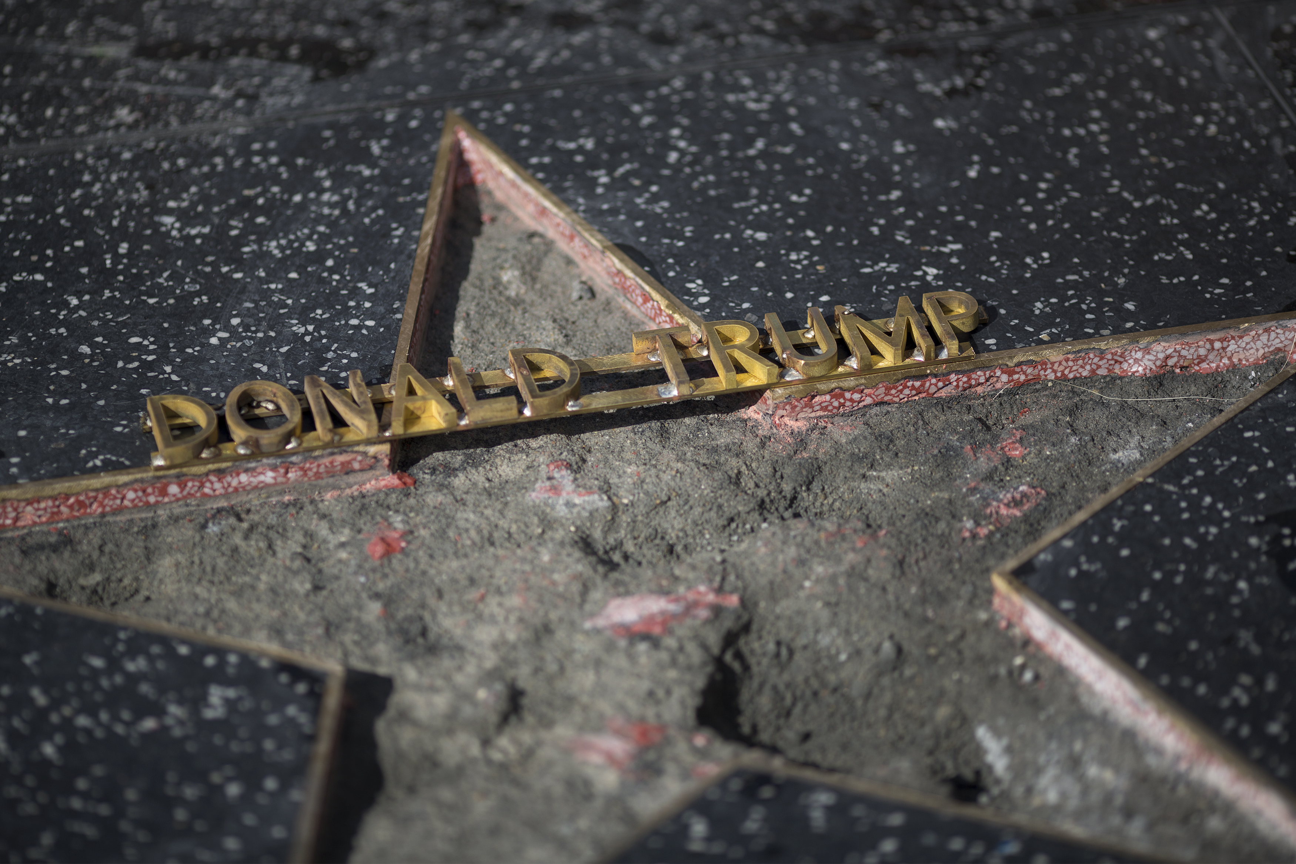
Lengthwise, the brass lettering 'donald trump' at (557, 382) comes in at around 16.4 inches.
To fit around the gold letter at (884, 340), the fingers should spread 1.8 inches.
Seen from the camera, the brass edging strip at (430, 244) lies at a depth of 30.9 inches.
